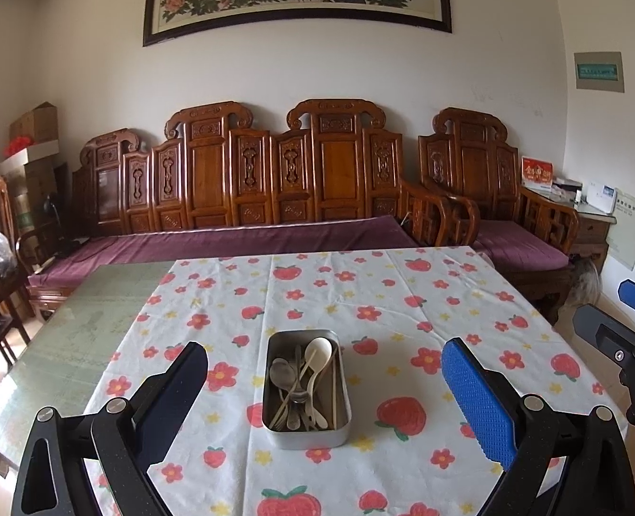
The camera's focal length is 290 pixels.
**Question:** Checking: how far is the spot at (204, 162) from my camera right now (centimetres)? A rough figure will do.
**Answer:** 144

**Question:** Nearer to camera: the spot at (222, 304), or the spot at (288, 138)?
**Answer:** spot at (222, 304)

**Question:** Which is closer to the camera if you compare the spot at (179, 475) and the spot at (155, 199)?
**Answer:** spot at (179, 475)

**Question:** So how far away from us is the spot at (316, 160) in this picture (centimetres)? A rough figure will do.
**Answer:** 145

**Question:** Quick sanity check: the spot at (541, 189) more than 82 centimeters out from the camera?
**Answer:** yes

**Question:** Can you estimate how far the spot at (155, 199) is from the spot at (288, 138) (centimetres)? A rough figure will do.
**Answer:** 82

